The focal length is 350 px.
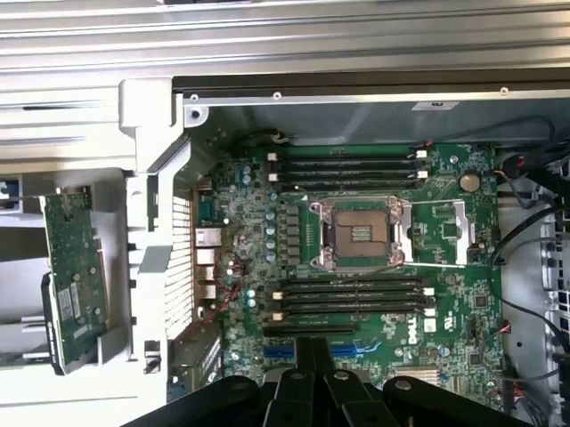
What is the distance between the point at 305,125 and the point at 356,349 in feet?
0.72

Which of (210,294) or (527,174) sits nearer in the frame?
(210,294)

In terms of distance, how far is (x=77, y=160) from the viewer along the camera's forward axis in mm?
381

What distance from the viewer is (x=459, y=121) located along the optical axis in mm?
286

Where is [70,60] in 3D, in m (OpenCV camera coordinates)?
(-0.238, -0.176, 0.386)

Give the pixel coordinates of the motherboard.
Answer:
(445, 268)

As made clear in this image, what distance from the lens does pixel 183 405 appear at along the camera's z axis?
9.1 cm

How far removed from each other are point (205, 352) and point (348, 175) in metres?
0.21

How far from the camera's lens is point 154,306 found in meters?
0.20

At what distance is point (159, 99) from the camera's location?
21.0cm

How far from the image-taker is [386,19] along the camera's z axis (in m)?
0.38

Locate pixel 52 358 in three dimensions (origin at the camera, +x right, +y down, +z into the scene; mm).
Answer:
(-198, 121, 296)

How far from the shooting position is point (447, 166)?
0.36 meters

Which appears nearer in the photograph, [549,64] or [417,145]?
[417,145]

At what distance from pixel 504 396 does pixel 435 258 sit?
155 millimetres

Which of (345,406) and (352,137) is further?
(352,137)

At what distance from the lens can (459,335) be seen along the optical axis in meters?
0.35

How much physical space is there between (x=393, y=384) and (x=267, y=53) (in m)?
0.36
